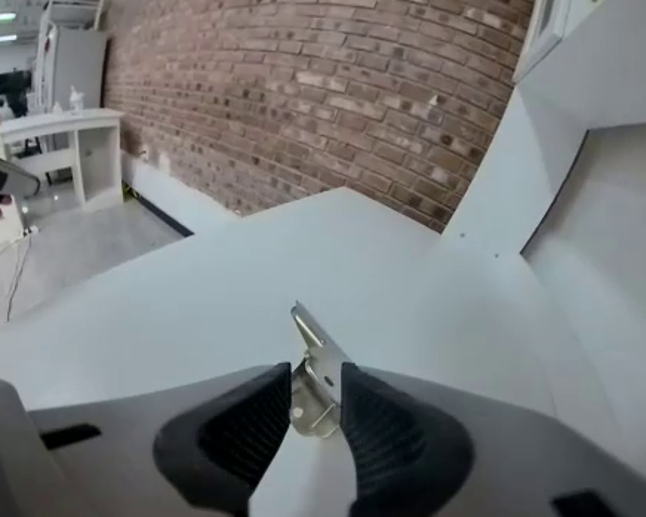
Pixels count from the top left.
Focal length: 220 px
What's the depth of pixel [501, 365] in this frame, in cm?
25cm
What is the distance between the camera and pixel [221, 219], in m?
1.24m
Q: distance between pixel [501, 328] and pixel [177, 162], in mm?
1740mm
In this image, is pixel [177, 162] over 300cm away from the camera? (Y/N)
N
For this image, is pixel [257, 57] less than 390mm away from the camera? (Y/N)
N
